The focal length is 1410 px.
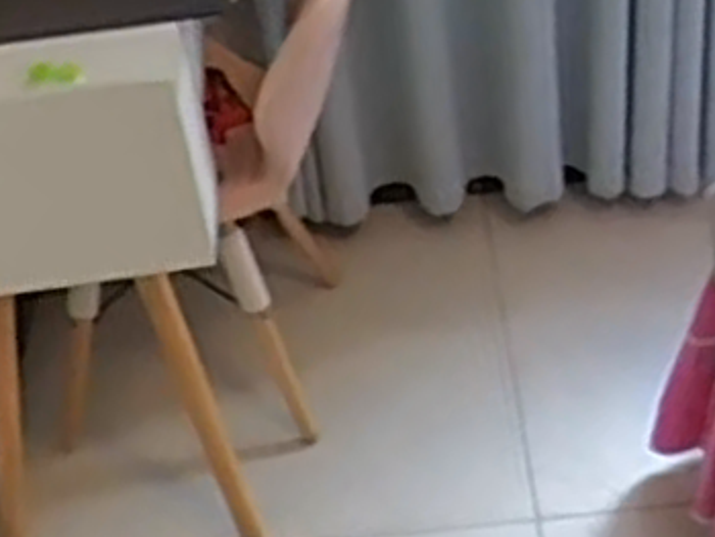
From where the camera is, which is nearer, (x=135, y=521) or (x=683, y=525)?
(x=683, y=525)

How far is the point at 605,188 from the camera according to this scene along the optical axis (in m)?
2.48

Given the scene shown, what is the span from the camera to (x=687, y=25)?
7.987 ft

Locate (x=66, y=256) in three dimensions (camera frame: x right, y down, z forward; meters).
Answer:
(-0.339, -0.014, 1.664)

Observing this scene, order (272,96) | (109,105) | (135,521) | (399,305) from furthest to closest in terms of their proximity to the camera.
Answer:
(399,305)
(135,521)
(272,96)
(109,105)

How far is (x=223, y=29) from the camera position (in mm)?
2050

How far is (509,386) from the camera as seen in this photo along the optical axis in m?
2.03

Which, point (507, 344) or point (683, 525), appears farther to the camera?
point (507, 344)

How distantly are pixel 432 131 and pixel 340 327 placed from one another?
368 mm

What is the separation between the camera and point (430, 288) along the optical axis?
2347mm

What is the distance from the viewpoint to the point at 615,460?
1.96 metres

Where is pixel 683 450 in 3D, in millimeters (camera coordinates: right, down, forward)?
(448, 250, 1916)

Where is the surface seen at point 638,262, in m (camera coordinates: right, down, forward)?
(0.452, -0.010, 2.255)

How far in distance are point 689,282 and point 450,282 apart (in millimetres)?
394

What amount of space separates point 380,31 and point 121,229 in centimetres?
78.1

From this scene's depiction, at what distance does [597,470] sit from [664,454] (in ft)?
0.32

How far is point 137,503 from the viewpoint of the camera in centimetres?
201.3

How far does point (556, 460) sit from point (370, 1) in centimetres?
79.3

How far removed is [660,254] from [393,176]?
475mm

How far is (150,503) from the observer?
2.02m

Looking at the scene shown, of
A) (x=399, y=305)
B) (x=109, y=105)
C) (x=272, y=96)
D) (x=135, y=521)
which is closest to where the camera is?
(x=109, y=105)

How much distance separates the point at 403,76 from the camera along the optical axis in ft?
7.65

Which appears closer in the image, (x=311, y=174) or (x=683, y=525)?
(x=683, y=525)
